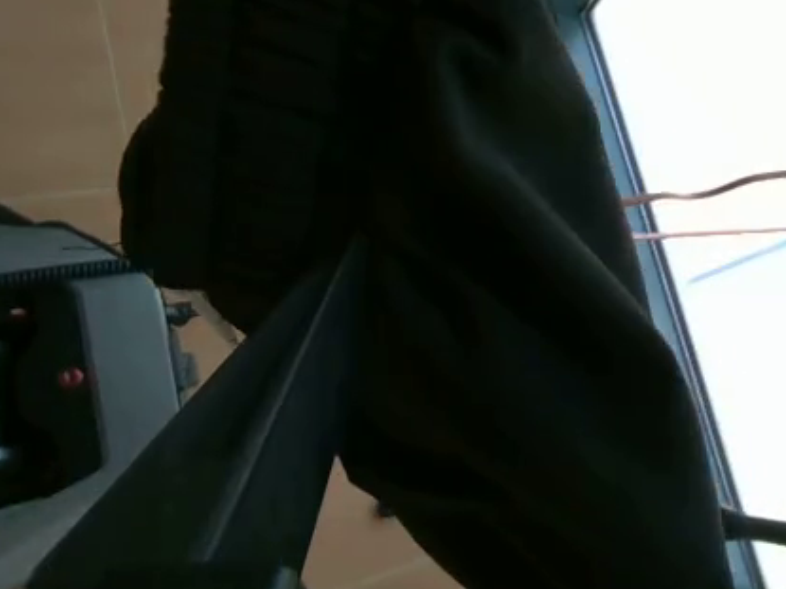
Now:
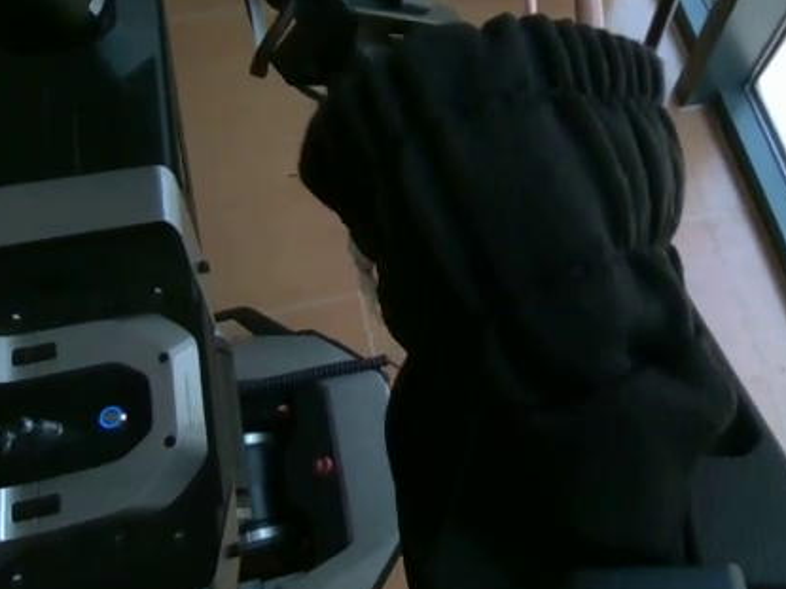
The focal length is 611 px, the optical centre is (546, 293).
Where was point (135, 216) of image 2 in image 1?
out of view
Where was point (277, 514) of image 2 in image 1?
[7, 434]
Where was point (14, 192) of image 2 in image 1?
out of view
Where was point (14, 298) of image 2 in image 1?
out of view
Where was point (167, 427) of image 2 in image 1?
out of view
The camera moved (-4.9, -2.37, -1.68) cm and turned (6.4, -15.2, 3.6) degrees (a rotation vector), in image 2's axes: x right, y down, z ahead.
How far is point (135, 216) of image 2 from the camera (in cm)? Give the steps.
Match in image 1: out of view, so can't triangulate
Depth ≈ 45.4 cm
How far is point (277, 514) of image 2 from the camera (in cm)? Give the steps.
Match in image 1: (7, 434)
Lens distortion: too large to triangulate
Depth ≈ 97.9 cm
